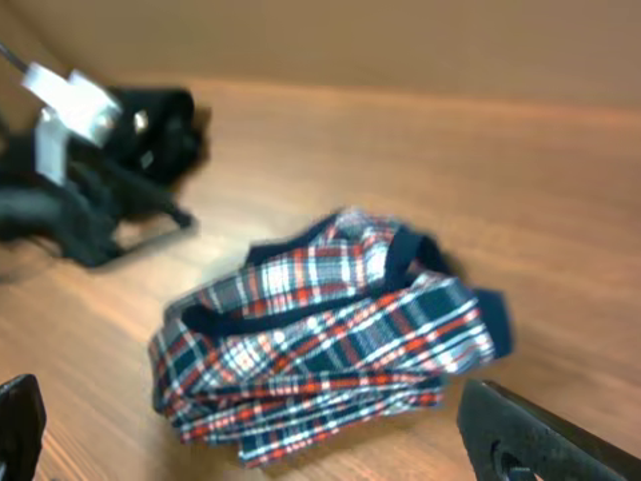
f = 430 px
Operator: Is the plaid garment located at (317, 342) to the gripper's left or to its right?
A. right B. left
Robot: A
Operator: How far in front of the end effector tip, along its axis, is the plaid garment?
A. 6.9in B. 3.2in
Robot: A
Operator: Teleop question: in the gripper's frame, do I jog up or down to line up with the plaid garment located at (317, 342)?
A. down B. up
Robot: A
